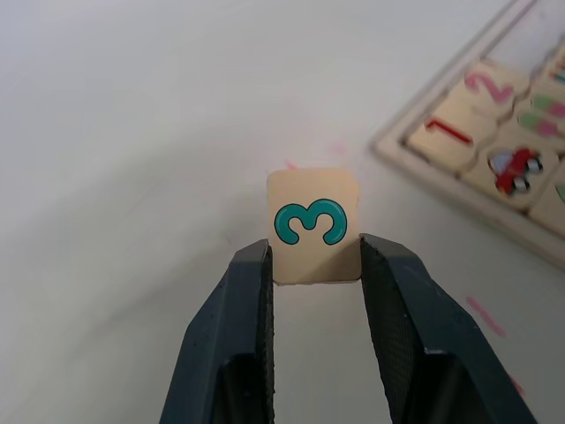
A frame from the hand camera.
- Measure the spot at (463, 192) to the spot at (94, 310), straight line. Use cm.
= 15.2
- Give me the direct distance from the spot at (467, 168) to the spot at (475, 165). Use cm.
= 0.4
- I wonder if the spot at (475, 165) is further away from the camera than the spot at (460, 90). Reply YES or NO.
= NO
